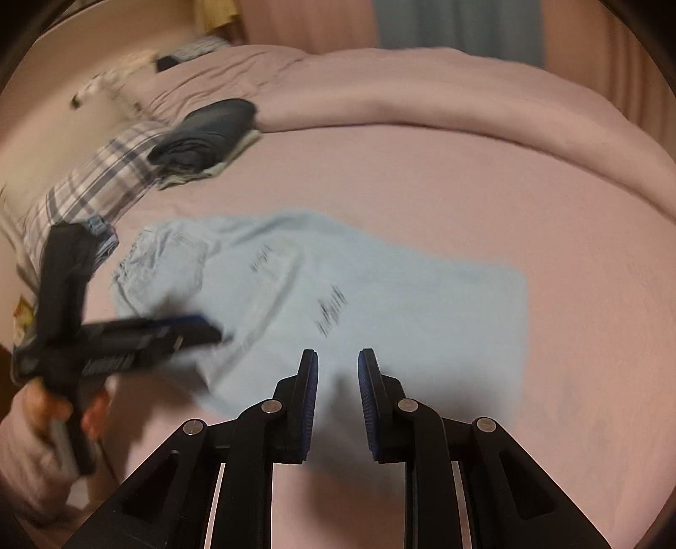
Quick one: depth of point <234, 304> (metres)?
0.224 metres.

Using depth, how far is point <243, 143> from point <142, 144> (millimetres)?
343 millimetres.

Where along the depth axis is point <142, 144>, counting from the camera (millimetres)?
494 millimetres.

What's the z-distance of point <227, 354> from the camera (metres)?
0.200 metres.

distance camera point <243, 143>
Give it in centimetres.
49.2 centimetres.

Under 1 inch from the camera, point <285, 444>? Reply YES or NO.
NO.

